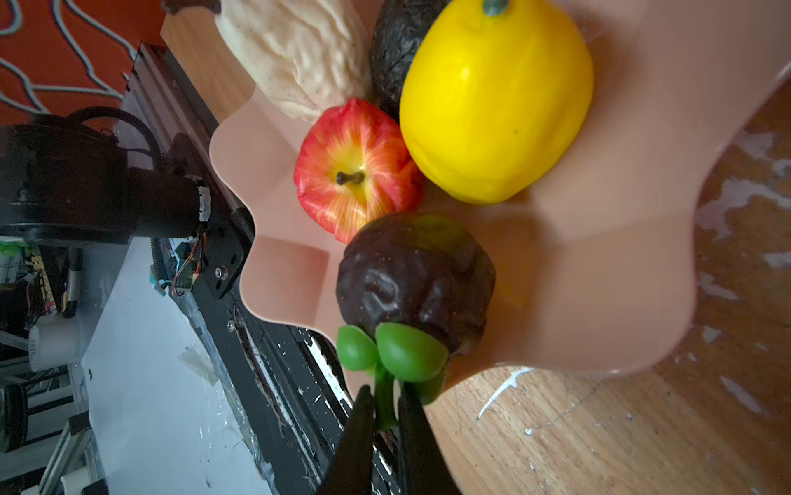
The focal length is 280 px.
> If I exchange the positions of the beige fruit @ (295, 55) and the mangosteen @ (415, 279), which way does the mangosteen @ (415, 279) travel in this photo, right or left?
left
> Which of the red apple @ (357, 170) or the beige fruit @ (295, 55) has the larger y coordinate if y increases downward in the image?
the red apple
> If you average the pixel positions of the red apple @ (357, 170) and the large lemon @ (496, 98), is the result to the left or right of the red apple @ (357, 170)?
right
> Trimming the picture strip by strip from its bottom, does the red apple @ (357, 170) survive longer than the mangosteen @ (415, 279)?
yes
